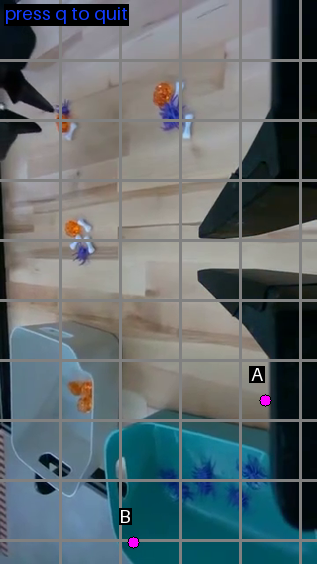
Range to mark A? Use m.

approximately 0.286 m

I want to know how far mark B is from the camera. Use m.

approximately 0.304 m

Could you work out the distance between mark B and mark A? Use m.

approximately 0.211 m

